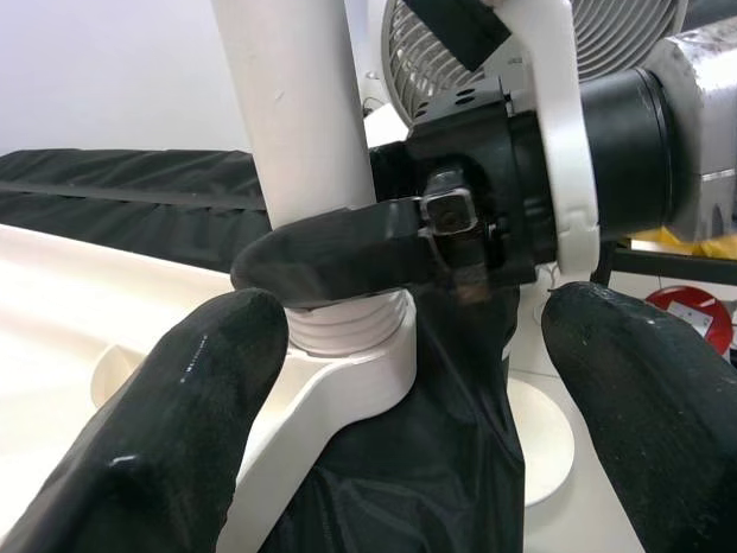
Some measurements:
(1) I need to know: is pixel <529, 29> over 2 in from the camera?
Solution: Yes
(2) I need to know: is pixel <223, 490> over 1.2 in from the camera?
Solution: Yes
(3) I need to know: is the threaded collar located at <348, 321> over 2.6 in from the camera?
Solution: Yes
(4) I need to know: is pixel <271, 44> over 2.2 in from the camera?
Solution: Yes
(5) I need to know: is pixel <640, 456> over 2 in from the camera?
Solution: Yes
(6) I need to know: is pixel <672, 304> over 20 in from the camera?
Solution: Yes
